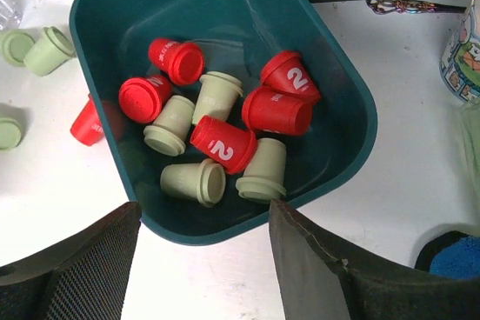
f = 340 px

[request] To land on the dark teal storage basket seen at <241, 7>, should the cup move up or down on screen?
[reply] up
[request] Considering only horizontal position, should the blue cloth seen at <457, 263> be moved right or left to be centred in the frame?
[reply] left
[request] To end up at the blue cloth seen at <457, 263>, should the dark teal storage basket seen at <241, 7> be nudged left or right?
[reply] right
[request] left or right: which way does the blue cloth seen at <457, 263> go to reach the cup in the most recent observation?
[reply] left
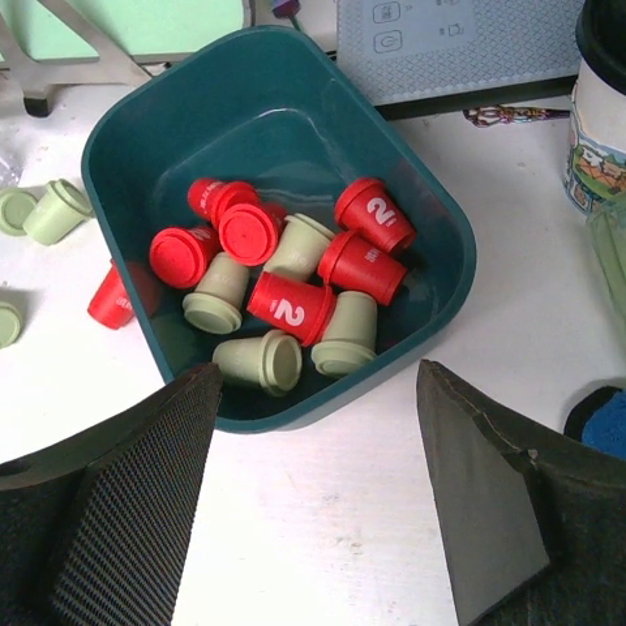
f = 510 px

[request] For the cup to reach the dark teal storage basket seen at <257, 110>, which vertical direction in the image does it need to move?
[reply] up
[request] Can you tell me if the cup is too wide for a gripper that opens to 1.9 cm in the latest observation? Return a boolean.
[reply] true
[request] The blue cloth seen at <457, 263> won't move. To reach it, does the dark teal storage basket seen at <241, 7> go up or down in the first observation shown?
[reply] down
